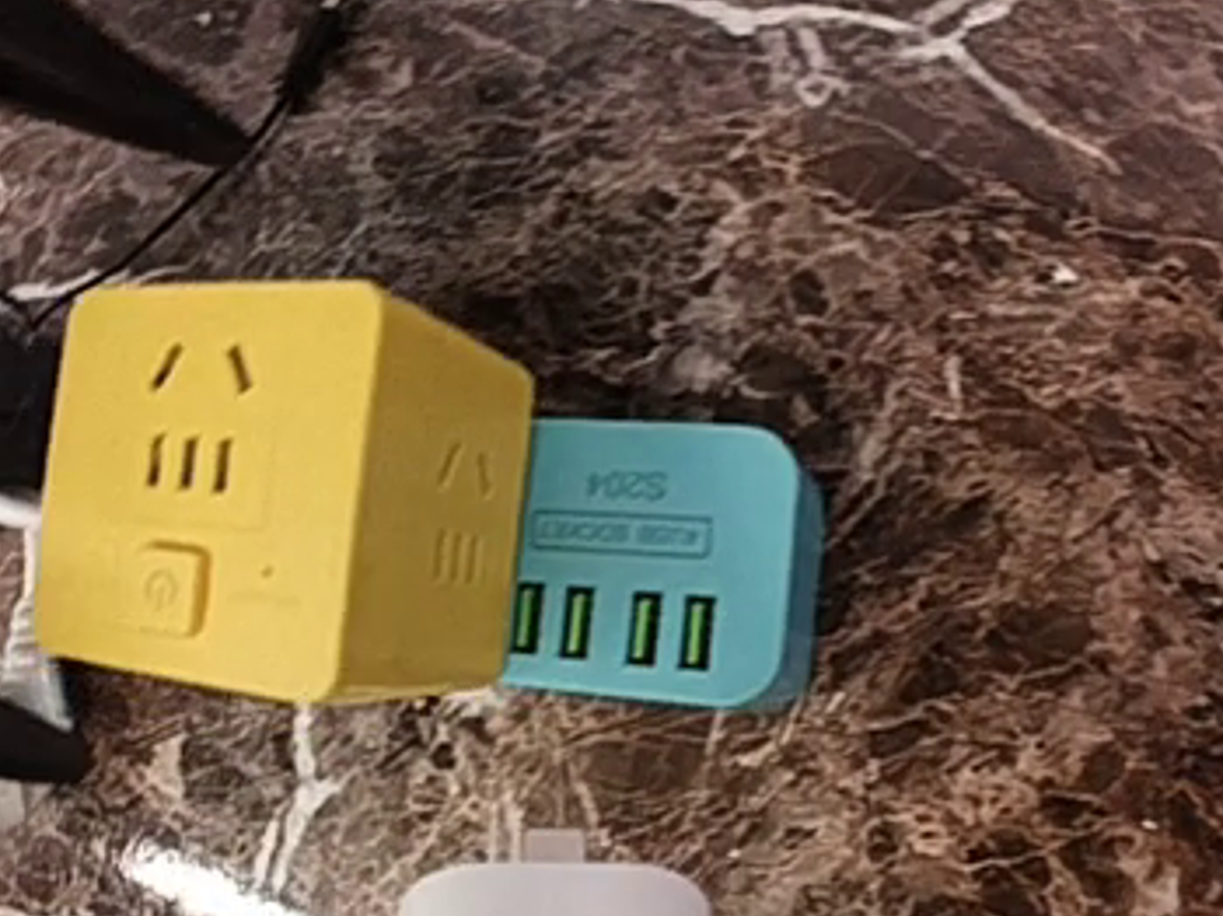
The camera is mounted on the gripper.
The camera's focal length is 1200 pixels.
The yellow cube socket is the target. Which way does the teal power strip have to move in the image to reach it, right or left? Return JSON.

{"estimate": "left"}

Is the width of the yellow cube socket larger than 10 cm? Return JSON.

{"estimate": false}

